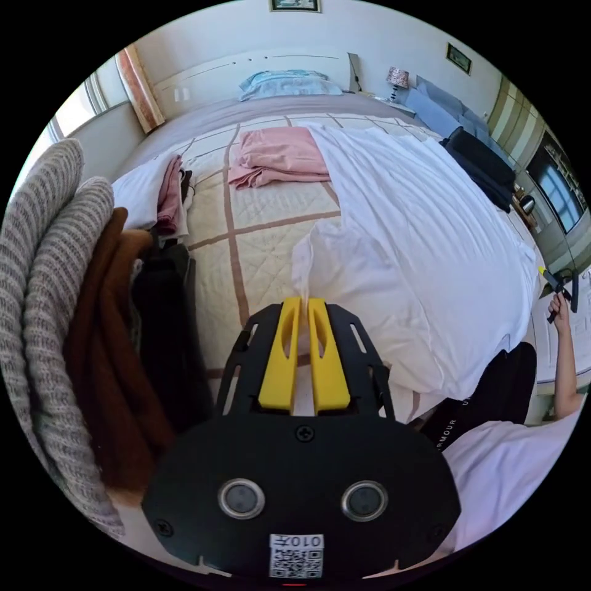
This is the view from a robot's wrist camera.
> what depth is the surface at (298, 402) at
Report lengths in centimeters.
16.1 centimeters
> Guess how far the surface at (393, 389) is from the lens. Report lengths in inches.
6.5 inches
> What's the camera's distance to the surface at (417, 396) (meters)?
0.163 meters
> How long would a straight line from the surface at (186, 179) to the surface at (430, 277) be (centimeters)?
45.1 centimeters
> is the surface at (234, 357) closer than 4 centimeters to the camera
No
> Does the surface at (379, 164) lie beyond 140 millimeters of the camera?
Yes
